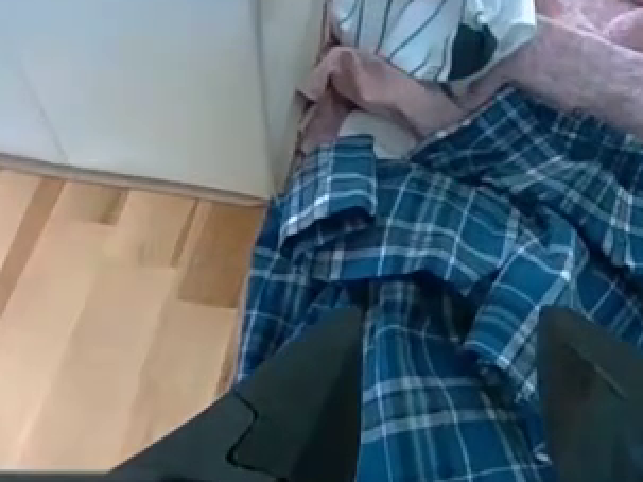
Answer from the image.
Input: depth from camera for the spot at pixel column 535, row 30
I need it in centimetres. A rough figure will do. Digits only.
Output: 43
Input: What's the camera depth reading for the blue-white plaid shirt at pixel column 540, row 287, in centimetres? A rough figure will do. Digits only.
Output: 34
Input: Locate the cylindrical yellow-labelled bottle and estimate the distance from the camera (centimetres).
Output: not in frame
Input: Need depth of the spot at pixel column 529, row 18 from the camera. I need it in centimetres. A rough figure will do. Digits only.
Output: 42
